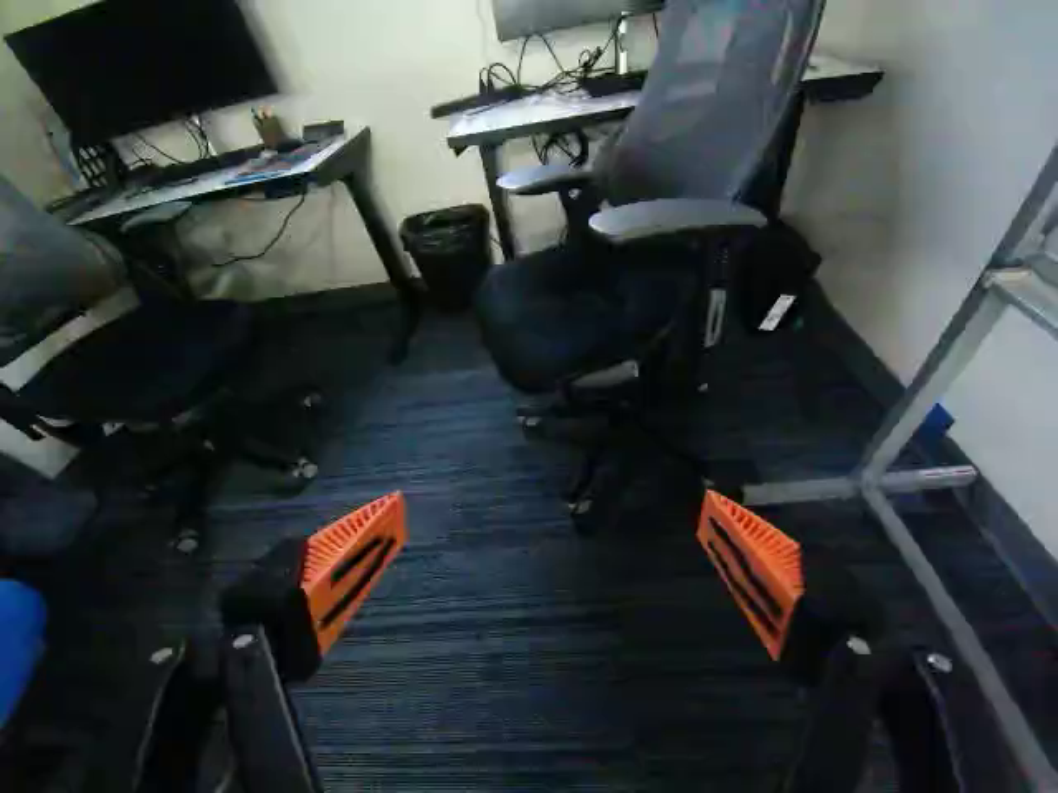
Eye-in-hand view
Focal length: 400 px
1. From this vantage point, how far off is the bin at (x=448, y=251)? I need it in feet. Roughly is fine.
6
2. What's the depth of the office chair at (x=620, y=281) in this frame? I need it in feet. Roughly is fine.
3
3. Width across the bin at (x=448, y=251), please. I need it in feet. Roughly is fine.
1
